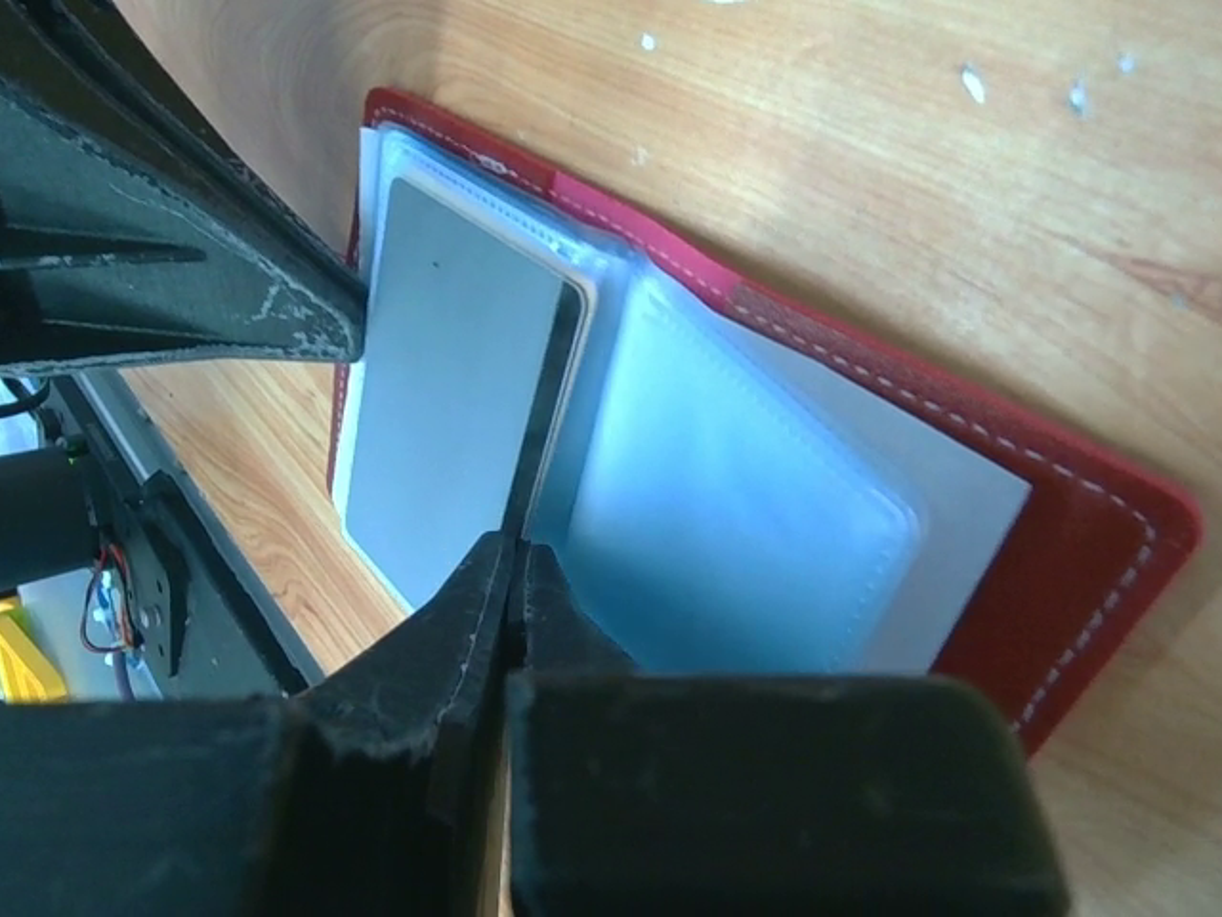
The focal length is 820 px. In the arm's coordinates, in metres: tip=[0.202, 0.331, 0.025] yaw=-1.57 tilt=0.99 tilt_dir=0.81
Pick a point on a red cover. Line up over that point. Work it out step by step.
Red cover: at (1100, 543)
Going straight down, the gripper lands at: (565, 536)
Error right in the picture ≈ 0.087 m
Error up in the picture ≈ 0.024 m
Picture right, in the arm's axes = (cos(yaw), sin(yaw)) = (cos(-1.57), sin(-1.57)) = (0.001, -1.000)
Picture up, in the arm's axes = (-sin(yaw), cos(yaw)) = (1.000, 0.001)
Move = error right · picture right + error up · picture up = 0.087 · (0.001, -1.000) + 0.024 · (1.000, 0.001) = (0.024, -0.087) m
New position = tip + move = (0.202, 0.331) + (0.024, -0.087) = (0.226, 0.244) m
Distance to move = √(0.024² + (-0.087)²) = 0.090 m
Lined up to begin with (within 0.02 m)? 0.090 ≥ 0.02, so no
